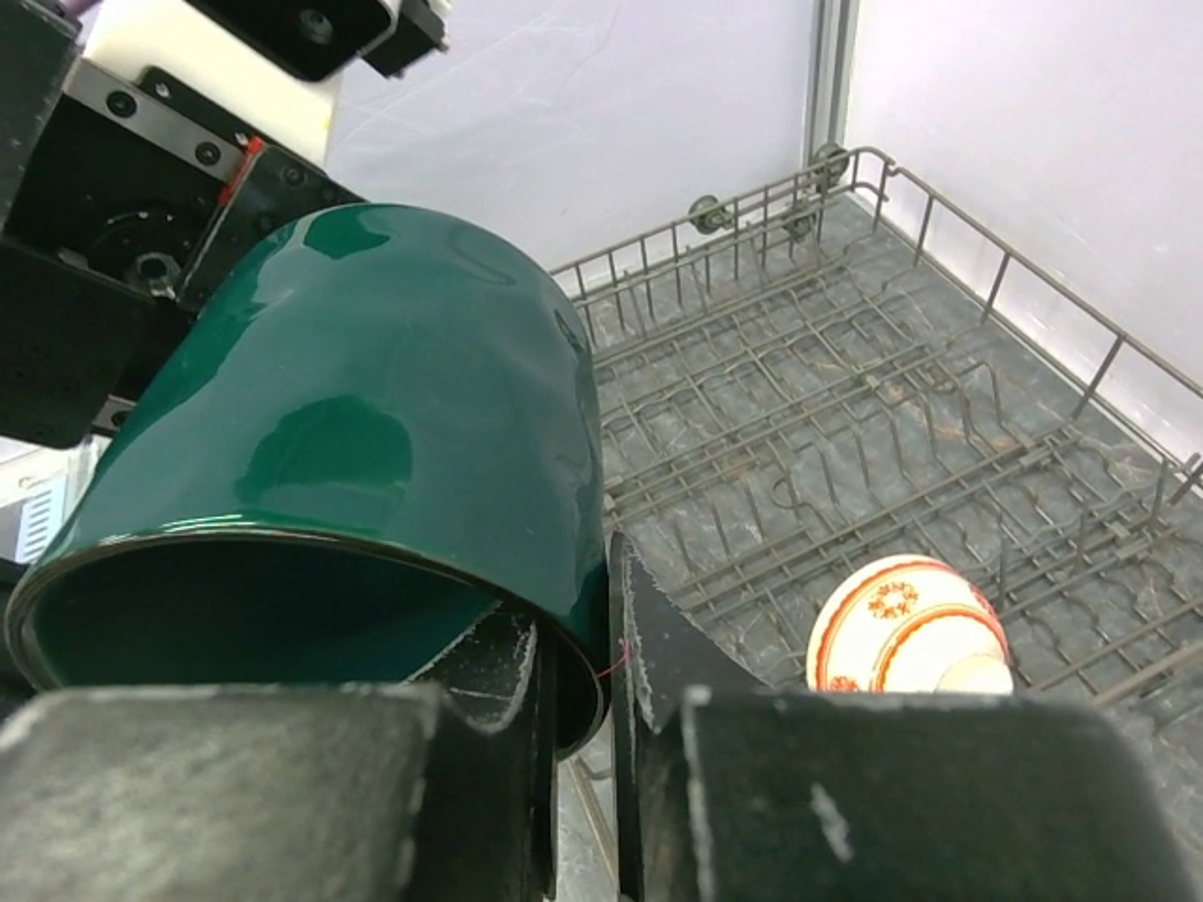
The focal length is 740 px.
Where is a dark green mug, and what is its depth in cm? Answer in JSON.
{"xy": [358, 465], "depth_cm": 9.1}
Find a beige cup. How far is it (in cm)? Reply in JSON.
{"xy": [905, 624], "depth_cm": 36.6}
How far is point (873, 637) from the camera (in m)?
0.370
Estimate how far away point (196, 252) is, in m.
0.182
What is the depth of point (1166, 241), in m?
0.475
